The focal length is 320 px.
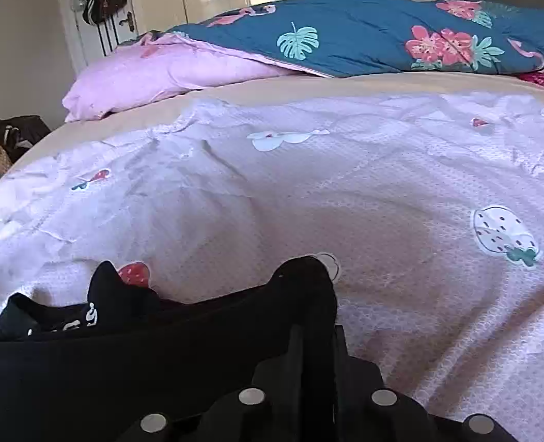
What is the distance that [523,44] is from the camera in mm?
622

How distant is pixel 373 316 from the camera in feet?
0.540

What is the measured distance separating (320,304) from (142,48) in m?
1.166

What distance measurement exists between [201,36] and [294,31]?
0.328 m

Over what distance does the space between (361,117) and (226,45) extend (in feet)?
2.139

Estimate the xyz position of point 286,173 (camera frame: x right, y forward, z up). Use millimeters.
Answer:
(14, 311, 47)

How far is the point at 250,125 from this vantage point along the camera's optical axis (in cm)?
42.3

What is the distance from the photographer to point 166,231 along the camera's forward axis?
27.7 centimetres

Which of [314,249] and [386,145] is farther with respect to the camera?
[386,145]

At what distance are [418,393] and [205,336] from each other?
0.352 feet

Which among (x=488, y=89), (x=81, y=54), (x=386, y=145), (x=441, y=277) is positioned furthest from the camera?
(x=81, y=54)

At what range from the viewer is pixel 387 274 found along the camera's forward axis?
0.188 m

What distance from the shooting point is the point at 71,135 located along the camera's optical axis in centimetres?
88.9

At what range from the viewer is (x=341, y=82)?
659 mm

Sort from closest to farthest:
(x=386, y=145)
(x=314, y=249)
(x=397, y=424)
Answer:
(x=397, y=424), (x=314, y=249), (x=386, y=145)

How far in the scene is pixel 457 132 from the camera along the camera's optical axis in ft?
1.078

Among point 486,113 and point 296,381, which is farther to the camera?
point 486,113

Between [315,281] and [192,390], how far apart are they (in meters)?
0.080

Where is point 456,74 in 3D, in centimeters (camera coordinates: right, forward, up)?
(46.6, 67.3, 40.8)

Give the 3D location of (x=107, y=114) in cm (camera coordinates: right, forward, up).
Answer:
(-59.6, 98.0, 38.9)

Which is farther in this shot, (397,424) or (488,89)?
(488,89)

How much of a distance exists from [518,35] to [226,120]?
0.925 m

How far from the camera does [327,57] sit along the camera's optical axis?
2.350ft
